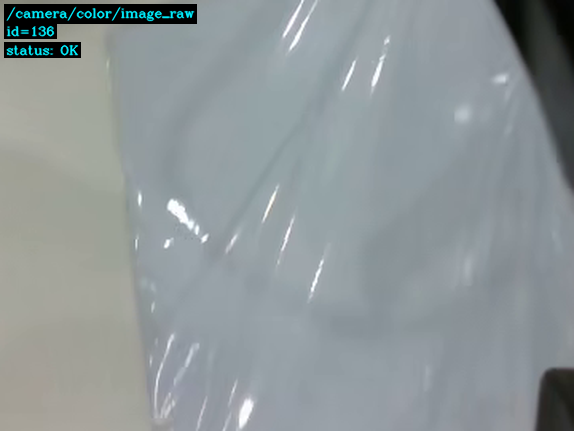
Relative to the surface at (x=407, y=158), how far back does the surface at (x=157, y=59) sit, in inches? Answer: about 2.1 in
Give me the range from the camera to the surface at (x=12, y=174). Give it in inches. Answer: about 14.8 in
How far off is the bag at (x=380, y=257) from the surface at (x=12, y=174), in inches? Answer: about 6.1 in
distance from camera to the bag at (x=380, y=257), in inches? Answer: about 12.2 in
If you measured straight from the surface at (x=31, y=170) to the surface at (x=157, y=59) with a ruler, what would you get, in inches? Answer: about 2.6 in
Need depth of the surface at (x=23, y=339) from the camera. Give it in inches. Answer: about 13.4 in
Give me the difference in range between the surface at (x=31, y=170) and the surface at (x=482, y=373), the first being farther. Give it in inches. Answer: about 3.8 in
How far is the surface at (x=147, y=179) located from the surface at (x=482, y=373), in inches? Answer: about 5.6 in
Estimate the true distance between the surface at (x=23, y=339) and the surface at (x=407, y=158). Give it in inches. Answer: about 5.8 in
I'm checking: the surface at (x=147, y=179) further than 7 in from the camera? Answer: yes
